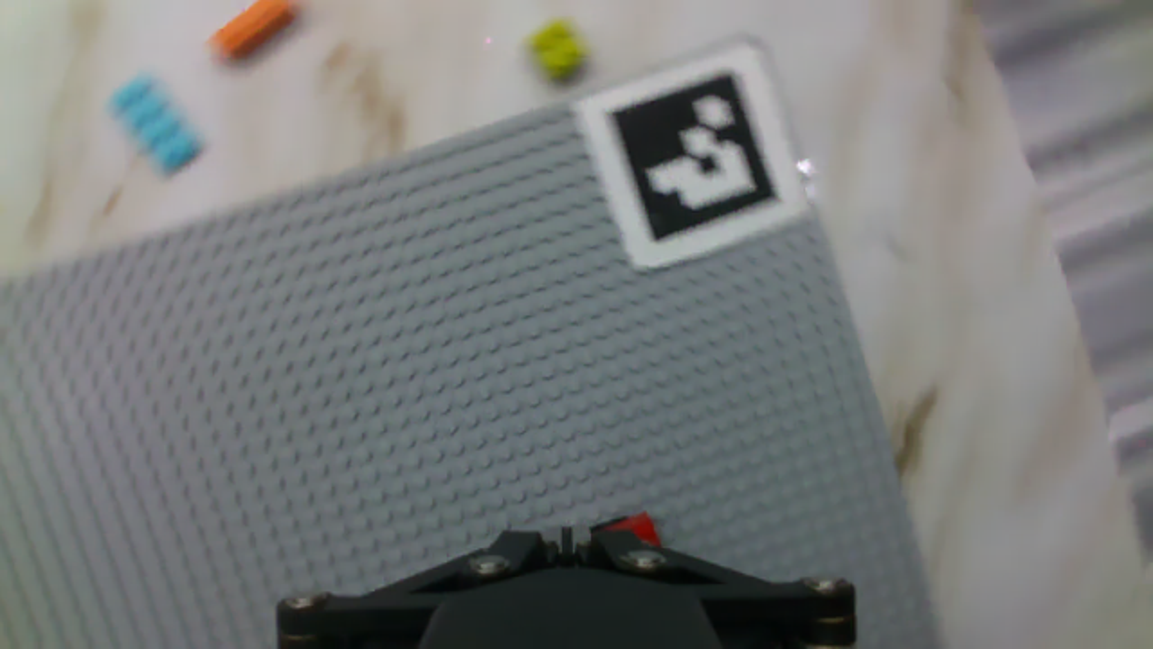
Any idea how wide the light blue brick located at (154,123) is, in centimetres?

1.9 centimetres

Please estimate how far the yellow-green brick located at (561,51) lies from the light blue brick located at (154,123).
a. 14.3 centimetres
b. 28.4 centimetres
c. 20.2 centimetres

a

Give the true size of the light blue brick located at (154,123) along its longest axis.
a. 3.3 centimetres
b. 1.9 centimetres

a

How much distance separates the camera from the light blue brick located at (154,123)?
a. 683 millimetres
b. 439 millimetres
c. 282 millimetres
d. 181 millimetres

c

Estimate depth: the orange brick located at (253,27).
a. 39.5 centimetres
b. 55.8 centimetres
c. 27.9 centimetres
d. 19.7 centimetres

c

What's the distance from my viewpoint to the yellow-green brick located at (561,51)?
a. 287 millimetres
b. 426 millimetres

a

